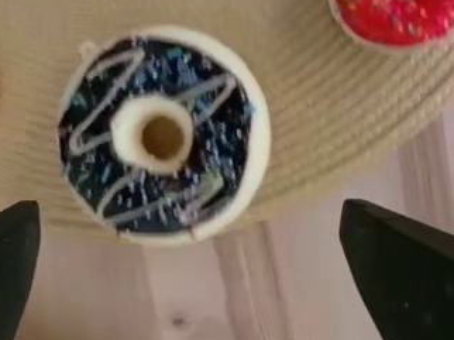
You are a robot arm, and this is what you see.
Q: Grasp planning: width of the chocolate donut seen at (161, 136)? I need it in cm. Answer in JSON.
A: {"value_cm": 7.7}
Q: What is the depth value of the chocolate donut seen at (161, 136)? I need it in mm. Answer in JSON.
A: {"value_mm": 176}
